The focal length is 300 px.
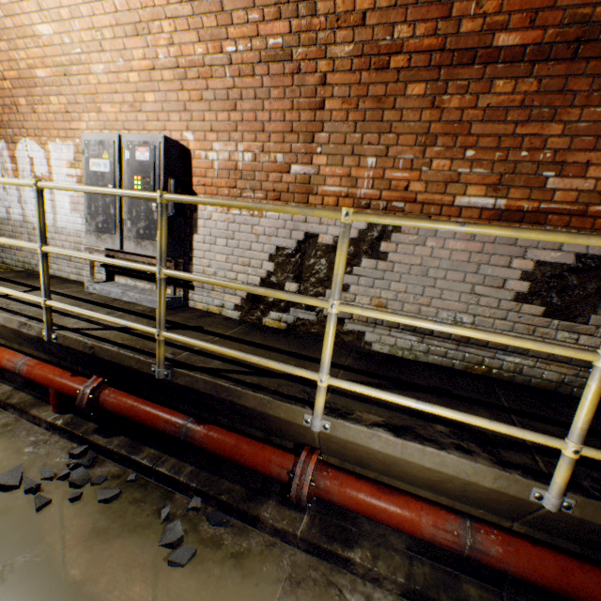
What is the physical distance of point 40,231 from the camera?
8.04 ft

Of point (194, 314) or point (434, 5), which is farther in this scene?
point (194, 314)

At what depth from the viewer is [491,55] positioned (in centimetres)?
222

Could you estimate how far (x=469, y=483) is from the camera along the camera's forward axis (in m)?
1.68

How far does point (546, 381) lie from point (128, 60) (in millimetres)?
5209

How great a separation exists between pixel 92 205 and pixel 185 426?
3022mm

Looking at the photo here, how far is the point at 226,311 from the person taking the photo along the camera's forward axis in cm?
366

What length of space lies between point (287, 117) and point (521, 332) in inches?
115

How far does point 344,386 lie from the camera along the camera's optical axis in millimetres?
1773

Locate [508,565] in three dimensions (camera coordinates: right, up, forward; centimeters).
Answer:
(115, -146, 166)

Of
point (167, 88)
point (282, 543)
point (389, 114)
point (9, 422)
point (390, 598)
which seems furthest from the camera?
point (167, 88)

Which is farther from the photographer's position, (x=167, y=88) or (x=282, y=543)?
(x=167, y=88)

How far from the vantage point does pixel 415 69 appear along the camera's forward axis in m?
2.41

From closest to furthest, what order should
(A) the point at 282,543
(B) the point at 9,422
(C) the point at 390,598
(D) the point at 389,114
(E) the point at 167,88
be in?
(C) the point at 390,598 < (A) the point at 282,543 < (D) the point at 389,114 < (B) the point at 9,422 < (E) the point at 167,88

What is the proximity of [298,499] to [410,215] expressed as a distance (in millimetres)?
2457

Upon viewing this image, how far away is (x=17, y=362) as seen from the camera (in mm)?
2982

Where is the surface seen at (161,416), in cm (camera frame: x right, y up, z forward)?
(-113, -94, 243)

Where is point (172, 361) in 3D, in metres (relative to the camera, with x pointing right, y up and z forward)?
(-1.01, -0.48, 2.36)

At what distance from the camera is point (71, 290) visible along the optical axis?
3.94 meters

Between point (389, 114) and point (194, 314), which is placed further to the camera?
point (194, 314)

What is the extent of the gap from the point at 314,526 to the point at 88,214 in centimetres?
413

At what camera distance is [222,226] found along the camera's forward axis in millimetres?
3475

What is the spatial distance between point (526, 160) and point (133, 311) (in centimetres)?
403
